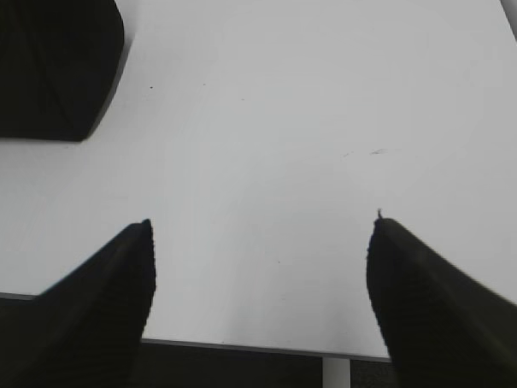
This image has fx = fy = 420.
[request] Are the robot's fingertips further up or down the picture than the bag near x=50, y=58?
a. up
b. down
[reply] b.
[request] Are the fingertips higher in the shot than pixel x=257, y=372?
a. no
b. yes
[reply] b.
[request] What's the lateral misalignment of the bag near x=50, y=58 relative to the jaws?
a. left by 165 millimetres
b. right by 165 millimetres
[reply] a.
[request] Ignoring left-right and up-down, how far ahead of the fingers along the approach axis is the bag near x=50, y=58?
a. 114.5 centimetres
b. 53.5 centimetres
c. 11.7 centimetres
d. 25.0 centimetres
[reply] d.
